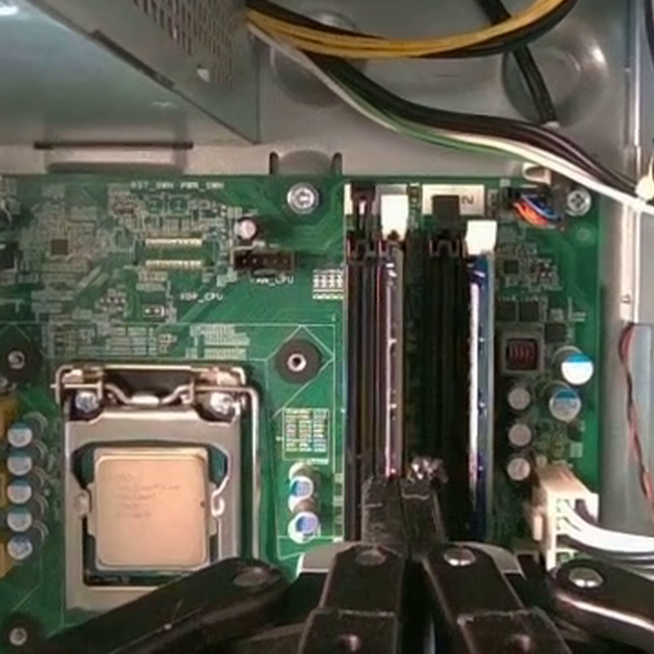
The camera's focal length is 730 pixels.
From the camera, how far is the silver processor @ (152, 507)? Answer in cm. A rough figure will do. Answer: 19cm
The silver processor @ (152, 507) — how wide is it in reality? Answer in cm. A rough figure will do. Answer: 3cm
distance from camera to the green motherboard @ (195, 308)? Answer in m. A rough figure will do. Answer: 0.19m
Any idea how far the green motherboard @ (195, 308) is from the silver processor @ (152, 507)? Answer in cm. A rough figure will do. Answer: 5cm
